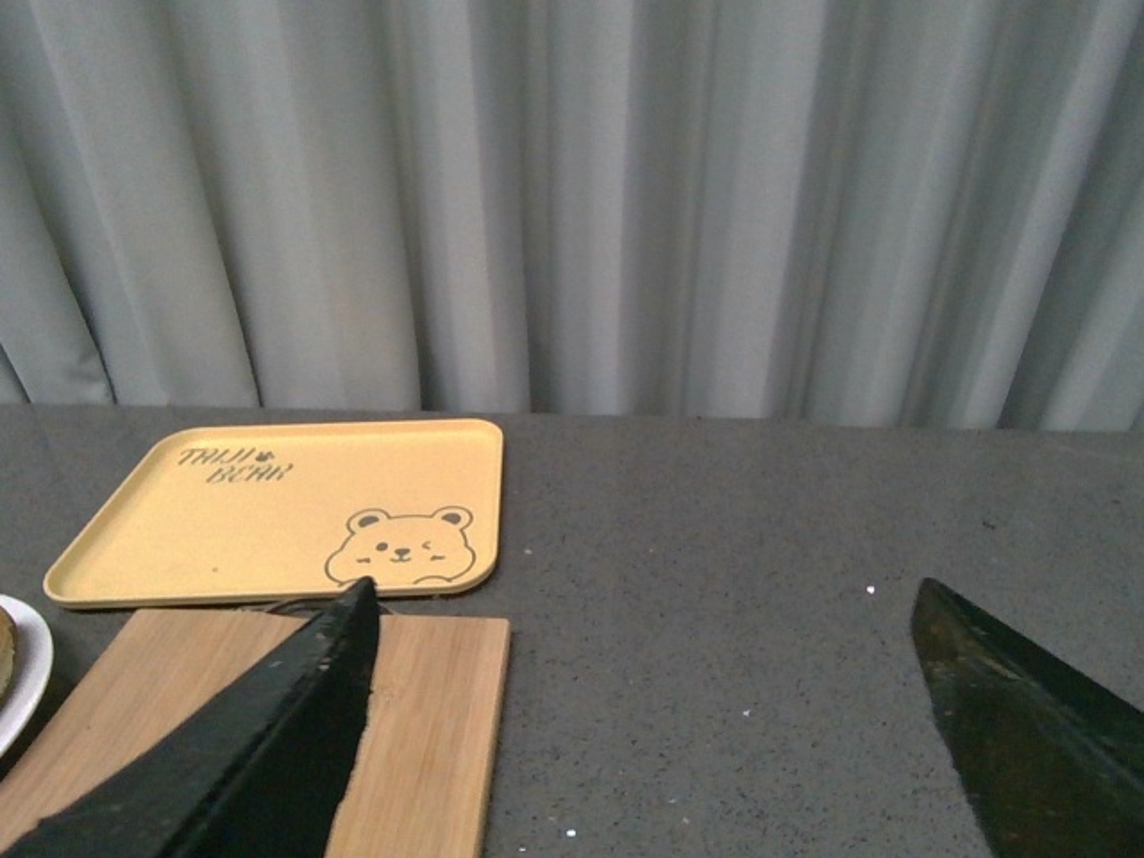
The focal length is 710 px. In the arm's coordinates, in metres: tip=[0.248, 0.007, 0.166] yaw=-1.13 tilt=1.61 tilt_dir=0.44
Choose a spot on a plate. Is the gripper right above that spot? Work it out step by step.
Plate: pixel (33, 660)
Where the gripper would land: below the image
Gap right in the image ~ -0.323 m
Gap up in the image ~ 0.218 m
Image right, in the arm's axes = (cos(yaw), sin(yaw)) = (cos(-1.13), sin(-1.13)) = (0.427, -0.904)
Image up, in the arm's axes = (-sin(yaw), cos(yaw)) = (0.904, 0.427)
Move = gap right * image right + gap up * image up = -0.323 * (0.427, -0.904) + 0.218 * (0.904, 0.427) = (0.059, 0.385) m
Goal = tip + move = (0.248, 0.007) + (0.059, 0.385) = (0.307, 0.392) m
Distance to move = sqrt(0.059**2 + 0.385**2) = 0.389 m
Lined up (within 0.02 m)? 0.389 >= 0.02, so no
